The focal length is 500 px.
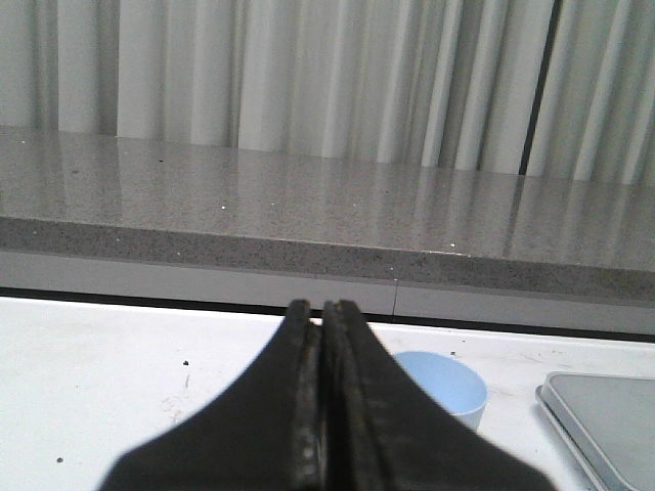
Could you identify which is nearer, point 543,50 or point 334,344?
point 334,344

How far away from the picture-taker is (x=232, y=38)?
114.3 cm

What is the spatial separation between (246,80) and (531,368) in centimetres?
86.2

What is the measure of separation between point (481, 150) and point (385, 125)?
10.03 inches

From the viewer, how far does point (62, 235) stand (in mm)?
569

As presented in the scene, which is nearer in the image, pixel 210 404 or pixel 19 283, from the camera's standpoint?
pixel 210 404

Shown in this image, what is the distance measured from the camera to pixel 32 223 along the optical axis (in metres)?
0.564

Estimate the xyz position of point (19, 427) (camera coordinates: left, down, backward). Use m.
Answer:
(0.235, 0.156, -0.385)

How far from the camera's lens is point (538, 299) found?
1.957 ft

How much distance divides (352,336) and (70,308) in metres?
0.557

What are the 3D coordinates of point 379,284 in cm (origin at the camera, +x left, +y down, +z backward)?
(-6.0, 7.4, -59.6)

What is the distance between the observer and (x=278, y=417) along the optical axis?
6.9cm

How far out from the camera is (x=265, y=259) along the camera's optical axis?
0.581 m

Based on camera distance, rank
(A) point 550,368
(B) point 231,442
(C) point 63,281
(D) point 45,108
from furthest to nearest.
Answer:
(D) point 45,108 > (C) point 63,281 > (A) point 550,368 > (B) point 231,442

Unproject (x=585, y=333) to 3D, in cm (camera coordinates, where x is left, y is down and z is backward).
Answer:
(-31.8, 13.8, -62.6)

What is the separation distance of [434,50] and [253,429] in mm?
1175

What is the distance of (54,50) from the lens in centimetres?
112.4

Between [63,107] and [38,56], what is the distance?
0.129m

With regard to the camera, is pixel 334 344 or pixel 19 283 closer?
pixel 334 344

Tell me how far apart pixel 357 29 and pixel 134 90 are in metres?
0.516

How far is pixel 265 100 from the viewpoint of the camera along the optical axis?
113.0cm

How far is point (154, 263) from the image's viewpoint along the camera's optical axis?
0.582 m

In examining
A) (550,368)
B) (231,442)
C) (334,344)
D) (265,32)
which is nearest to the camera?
(231,442)
